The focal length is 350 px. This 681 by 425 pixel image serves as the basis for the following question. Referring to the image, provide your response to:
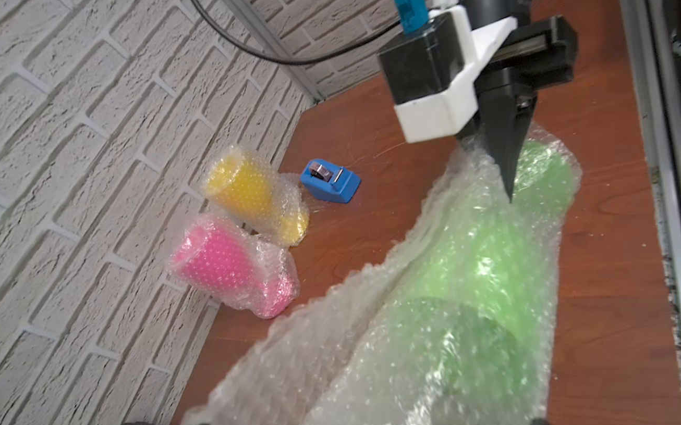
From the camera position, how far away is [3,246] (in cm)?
56.7

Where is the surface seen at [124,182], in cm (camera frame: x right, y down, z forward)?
(-38.3, -4.8, 67.5)

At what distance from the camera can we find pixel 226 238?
1.757 feet

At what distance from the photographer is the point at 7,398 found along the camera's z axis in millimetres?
554

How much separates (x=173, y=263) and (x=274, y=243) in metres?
0.16

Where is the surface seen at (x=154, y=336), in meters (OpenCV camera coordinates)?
(-0.344, 0.219, 0.686)

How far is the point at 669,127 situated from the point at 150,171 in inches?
31.14

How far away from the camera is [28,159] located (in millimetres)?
594

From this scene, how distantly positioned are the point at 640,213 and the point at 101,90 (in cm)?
80.8

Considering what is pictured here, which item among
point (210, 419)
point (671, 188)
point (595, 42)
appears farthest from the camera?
point (595, 42)

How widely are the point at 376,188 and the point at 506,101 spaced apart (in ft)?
1.20

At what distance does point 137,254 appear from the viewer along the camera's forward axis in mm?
681

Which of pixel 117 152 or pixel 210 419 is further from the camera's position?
pixel 117 152

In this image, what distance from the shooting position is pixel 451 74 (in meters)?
0.18

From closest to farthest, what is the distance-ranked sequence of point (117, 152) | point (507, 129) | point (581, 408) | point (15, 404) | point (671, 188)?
point (507, 129)
point (581, 408)
point (671, 188)
point (15, 404)
point (117, 152)

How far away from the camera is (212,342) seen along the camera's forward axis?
663 mm

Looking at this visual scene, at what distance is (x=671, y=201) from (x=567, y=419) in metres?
0.21

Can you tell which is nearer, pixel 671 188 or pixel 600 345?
pixel 600 345

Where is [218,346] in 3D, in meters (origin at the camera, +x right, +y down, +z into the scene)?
(-0.216, 0.226, 0.644)

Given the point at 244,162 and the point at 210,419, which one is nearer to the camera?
the point at 210,419

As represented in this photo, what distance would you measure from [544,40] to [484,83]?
0.134 ft

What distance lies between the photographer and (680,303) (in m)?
0.26

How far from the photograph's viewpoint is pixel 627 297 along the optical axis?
280 mm
